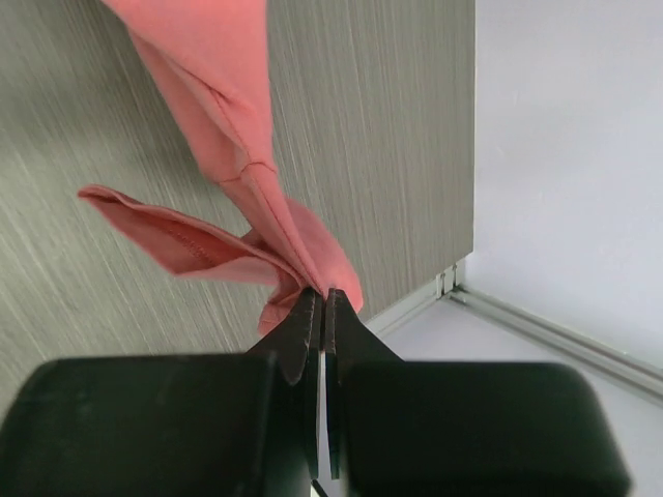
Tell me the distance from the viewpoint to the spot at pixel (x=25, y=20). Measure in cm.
It's about 25 cm away.
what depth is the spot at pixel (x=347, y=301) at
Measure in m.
Its depth is about 0.13 m.
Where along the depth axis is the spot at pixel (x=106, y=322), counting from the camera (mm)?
It's about 336 mm away.
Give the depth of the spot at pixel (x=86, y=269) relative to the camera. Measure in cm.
That's 31 cm.
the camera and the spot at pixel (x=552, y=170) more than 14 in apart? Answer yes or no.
yes
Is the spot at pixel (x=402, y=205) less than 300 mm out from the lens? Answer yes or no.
no
